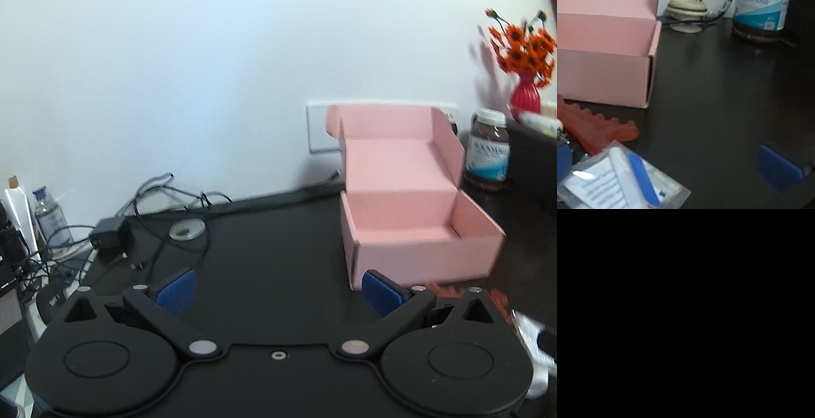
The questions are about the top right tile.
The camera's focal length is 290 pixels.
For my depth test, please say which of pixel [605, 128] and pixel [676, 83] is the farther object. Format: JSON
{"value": "pixel [676, 83]"}
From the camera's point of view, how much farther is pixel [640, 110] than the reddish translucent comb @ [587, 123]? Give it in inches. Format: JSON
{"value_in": 2.1}
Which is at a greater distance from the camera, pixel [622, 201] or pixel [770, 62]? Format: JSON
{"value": "pixel [770, 62]"}
